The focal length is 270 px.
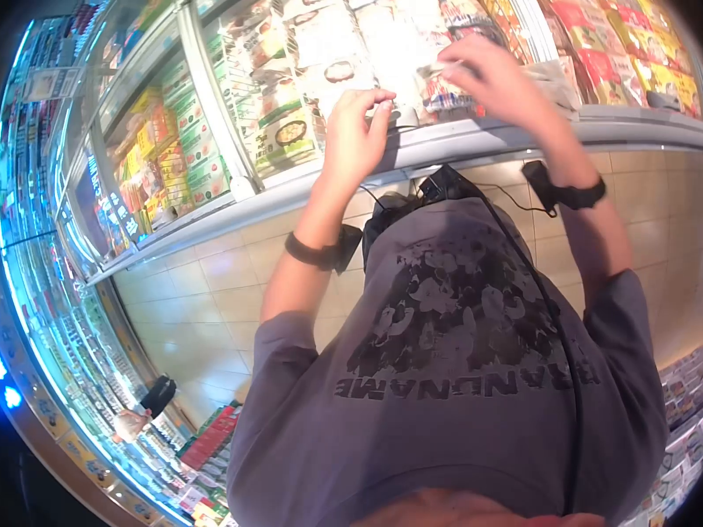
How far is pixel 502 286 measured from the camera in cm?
27.4

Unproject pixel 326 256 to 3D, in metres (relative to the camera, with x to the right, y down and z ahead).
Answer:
(-0.033, -0.009, 0.356)

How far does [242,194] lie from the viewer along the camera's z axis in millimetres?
527

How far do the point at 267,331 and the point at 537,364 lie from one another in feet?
1.023

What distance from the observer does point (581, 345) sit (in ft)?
0.524

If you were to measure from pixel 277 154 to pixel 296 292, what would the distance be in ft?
1.674

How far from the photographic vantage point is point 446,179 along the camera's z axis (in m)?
0.619

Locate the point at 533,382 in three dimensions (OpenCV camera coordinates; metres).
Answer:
(0.139, 0.089, 0.157)

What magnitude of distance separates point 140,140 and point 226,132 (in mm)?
1019

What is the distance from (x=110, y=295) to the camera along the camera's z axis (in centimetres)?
297.7

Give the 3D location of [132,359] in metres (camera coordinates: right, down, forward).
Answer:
(-3.727, 1.634, 3.254)

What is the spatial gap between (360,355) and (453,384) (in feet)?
0.339

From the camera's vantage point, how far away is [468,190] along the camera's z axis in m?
0.577

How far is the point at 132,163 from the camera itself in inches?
43.06

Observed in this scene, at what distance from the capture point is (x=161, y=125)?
2.847ft

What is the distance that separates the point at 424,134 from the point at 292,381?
39.5 centimetres

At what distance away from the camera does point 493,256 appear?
13.45 inches
